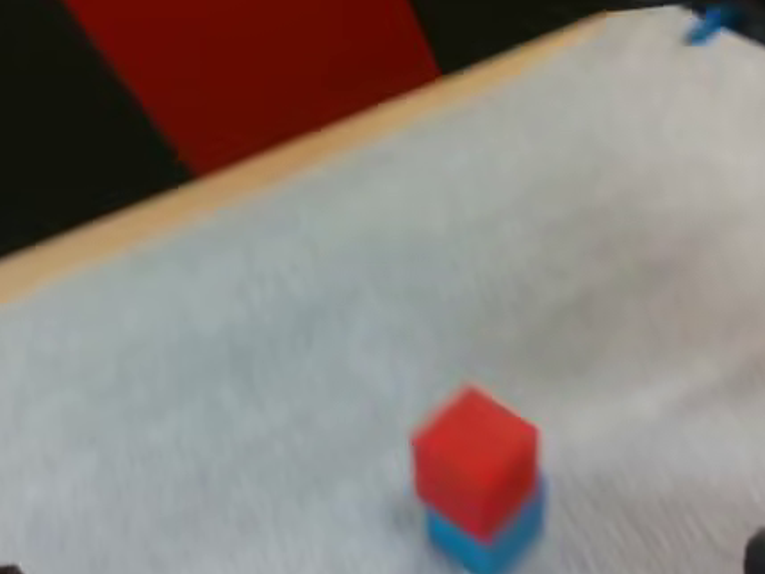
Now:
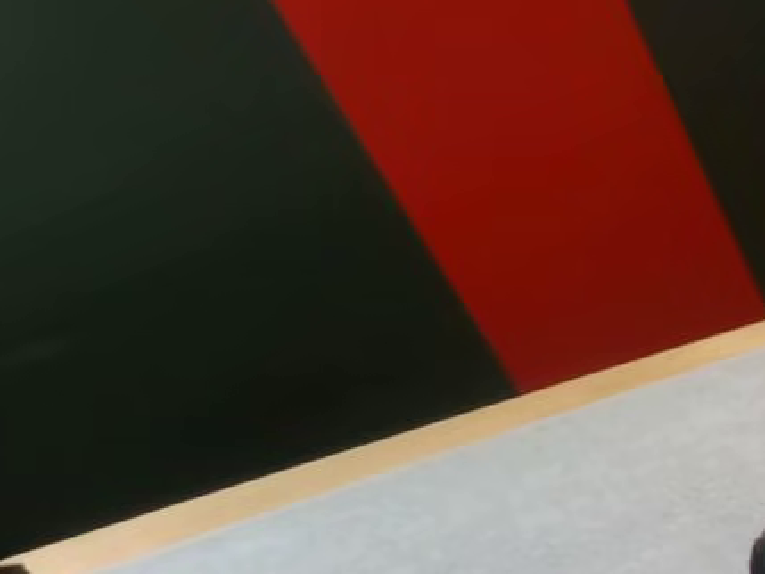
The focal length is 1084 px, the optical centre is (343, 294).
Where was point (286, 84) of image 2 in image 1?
out of view
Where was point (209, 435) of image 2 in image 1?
out of view
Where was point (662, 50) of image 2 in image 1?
out of view
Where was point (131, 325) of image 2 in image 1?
out of view
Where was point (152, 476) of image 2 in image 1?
out of view
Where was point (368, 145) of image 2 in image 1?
out of view
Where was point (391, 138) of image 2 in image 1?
out of view
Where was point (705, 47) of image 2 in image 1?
out of view
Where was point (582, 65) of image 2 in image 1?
out of view
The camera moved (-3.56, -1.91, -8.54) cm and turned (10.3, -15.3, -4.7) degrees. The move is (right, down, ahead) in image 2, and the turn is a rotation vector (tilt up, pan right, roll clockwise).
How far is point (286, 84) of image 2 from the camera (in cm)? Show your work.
In image 1: out of view, so can't triangulate
Depth ≈ 98.2 cm
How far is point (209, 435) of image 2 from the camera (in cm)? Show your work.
In image 1: out of view, so can't triangulate
Depth ≈ 112.2 cm
